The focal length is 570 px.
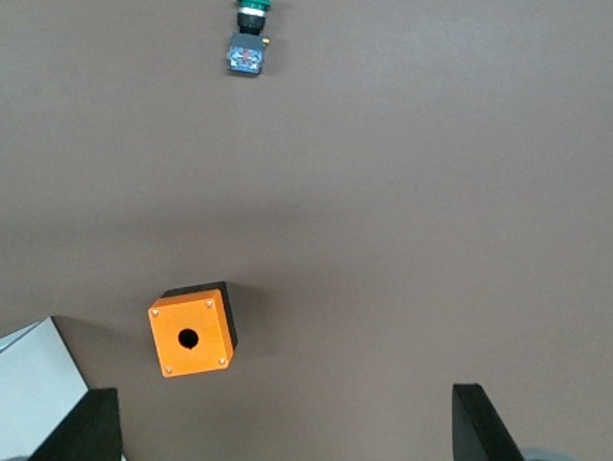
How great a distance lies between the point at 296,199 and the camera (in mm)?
632

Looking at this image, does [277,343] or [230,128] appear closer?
[230,128]

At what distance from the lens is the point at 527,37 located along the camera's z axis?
22.84 inches

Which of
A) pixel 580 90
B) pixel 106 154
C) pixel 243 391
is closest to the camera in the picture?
pixel 580 90

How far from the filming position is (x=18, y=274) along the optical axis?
2.196 ft

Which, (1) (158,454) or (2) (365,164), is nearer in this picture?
(2) (365,164)

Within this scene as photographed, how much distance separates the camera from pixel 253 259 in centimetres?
65.0

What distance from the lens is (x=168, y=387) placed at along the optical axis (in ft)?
2.261

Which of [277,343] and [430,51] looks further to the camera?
[277,343]

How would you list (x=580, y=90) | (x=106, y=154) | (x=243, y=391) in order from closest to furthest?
(x=580, y=90) < (x=106, y=154) < (x=243, y=391)

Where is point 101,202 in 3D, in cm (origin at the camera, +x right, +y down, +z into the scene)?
(-23.1, -3.2, 64.5)

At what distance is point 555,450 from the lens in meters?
0.681

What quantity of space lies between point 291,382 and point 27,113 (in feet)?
1.407

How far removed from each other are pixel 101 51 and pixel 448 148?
393 mm

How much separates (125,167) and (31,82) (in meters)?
0.138

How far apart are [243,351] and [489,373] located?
28.7cm

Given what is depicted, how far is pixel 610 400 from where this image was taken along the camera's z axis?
663 mm

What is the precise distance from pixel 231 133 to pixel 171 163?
75 millimetres

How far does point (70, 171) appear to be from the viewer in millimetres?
639

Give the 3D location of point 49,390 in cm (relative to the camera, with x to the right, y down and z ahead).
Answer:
(-27.1, 16.7, 61.6)

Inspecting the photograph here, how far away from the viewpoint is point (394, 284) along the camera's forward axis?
64.7 centimetres

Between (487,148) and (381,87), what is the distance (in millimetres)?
135

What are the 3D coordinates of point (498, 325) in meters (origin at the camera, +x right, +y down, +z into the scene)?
(0.220, 0.109, 0.651)
